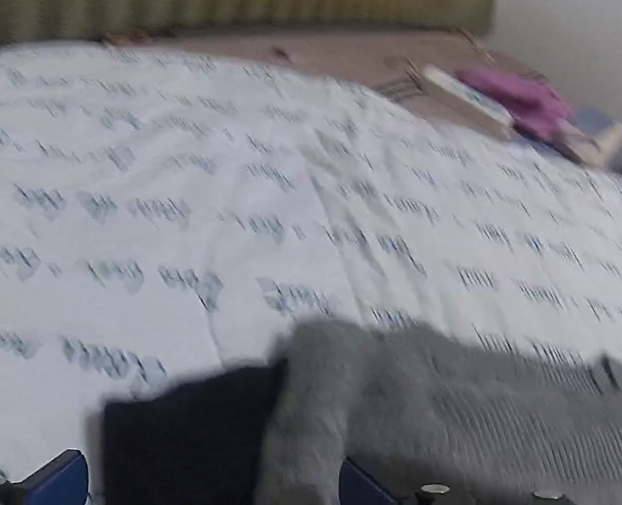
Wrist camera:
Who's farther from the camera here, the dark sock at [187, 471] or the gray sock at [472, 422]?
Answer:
The gray sock.
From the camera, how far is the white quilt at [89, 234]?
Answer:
29.0 centimeters.
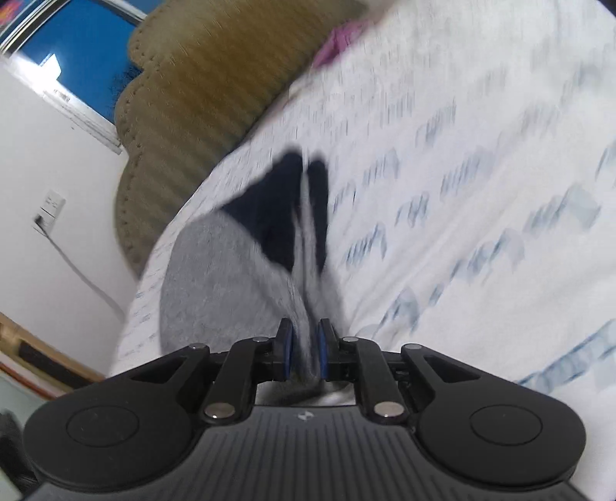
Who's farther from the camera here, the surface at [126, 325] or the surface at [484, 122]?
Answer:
The surface at [126, 325].
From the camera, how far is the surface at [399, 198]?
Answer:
18.9 centimeters.
